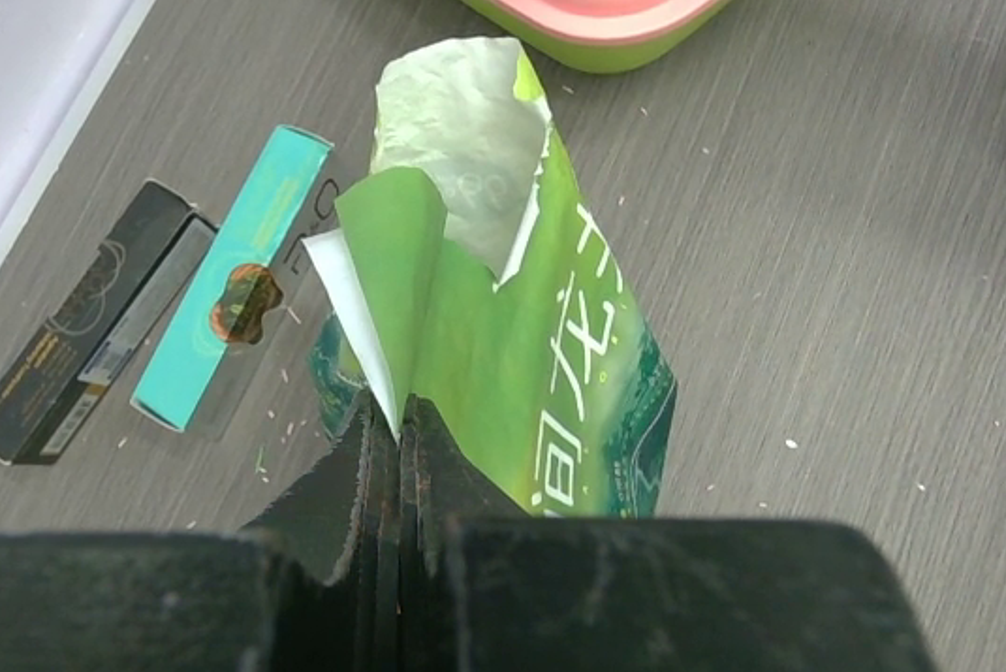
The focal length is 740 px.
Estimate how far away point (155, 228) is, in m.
0.45
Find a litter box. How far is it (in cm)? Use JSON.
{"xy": [606, 0], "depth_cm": 36.8}
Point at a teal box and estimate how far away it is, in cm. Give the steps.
Pixel: (234, 288)
Endpoints: (170, 428), (315, 136)
Span in the image = √((315 - 170)² + (428 - 136)²) = 326 px
Real span ≈ 18.8 cm
Depth = focal length × real span / span in the image = 740 × 18.8 / 326 = 42.7 cm
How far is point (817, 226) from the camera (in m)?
0.41
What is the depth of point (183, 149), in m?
0.51
